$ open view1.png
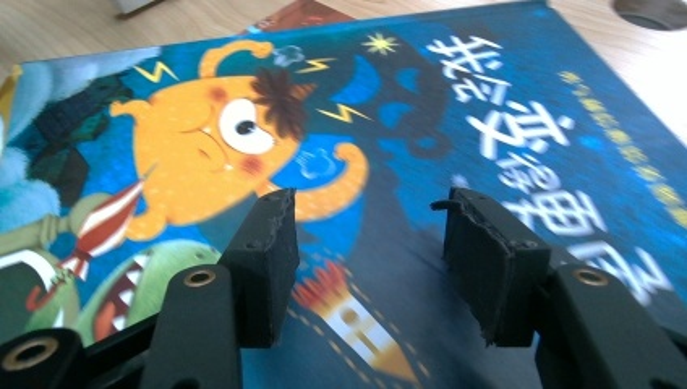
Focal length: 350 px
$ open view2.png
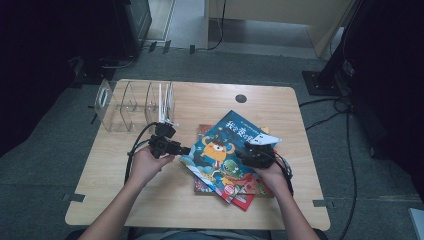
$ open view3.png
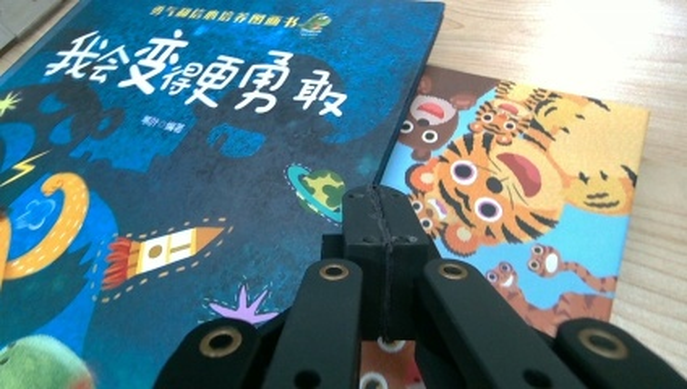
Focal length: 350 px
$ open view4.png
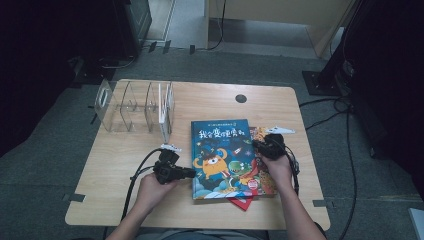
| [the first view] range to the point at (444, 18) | 0.189 m |
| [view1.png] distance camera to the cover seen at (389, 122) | 0.147 m |
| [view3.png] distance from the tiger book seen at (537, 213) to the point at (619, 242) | 0.022 m |
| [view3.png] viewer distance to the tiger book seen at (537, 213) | 0.107 m |
